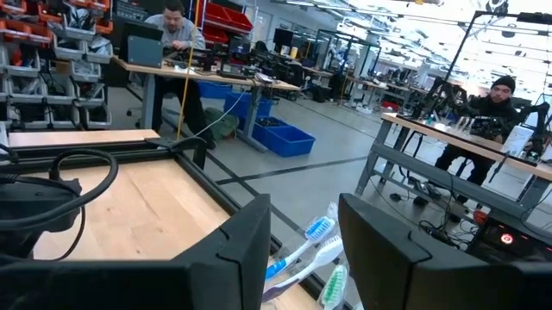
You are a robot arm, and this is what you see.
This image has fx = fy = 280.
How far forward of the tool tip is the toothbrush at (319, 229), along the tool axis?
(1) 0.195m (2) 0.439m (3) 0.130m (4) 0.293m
3
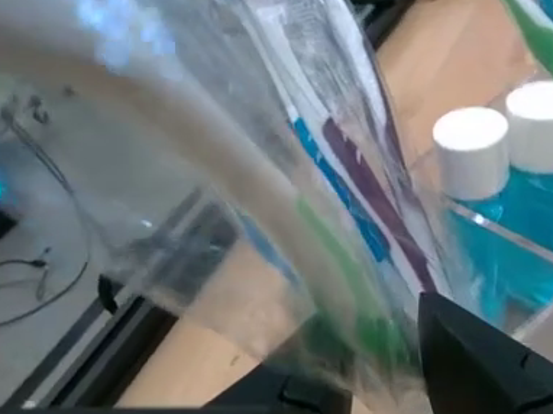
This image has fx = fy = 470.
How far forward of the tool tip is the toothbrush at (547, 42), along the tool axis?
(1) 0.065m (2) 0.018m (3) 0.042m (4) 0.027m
1
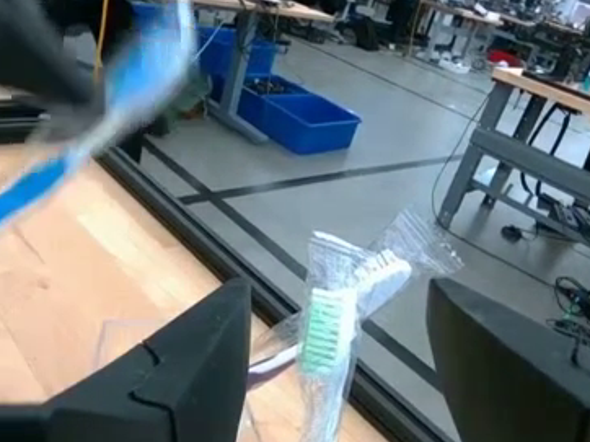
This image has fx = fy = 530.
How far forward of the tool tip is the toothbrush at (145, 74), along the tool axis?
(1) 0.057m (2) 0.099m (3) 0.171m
2
